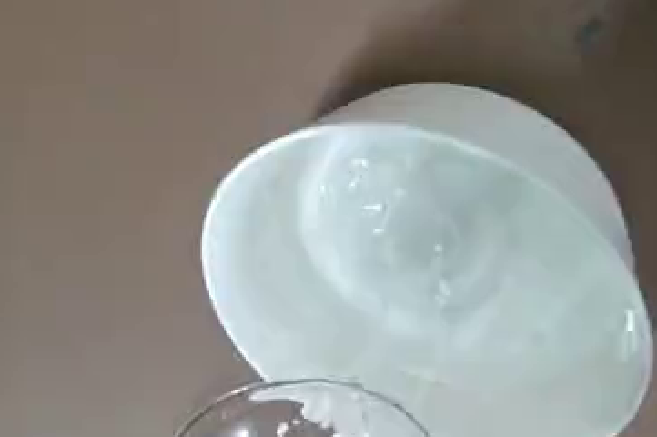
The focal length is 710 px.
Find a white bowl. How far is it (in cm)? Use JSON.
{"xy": [423, 244], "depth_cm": 21.2}
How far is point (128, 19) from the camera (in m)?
0.206
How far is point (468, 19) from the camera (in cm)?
16.9
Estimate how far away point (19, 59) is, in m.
0.234
